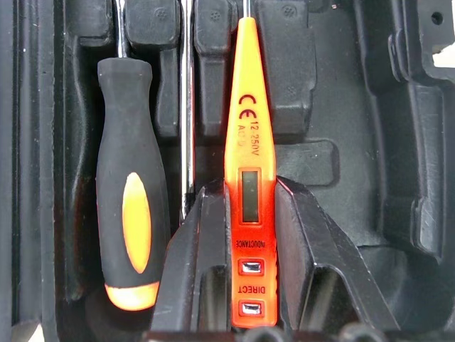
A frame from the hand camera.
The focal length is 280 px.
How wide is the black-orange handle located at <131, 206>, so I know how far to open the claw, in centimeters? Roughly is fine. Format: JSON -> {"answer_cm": 2}
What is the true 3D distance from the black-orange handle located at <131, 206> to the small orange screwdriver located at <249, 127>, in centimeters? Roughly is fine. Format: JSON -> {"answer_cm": 5}
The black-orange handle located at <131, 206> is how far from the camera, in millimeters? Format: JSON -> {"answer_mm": 87}
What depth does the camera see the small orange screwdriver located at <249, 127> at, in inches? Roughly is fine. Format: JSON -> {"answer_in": 4}
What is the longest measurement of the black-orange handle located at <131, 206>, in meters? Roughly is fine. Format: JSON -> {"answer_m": 0.08}
